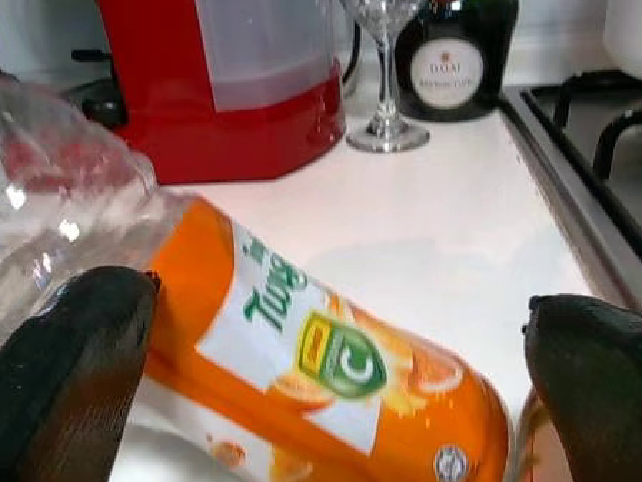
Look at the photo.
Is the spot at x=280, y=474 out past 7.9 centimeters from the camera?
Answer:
yes
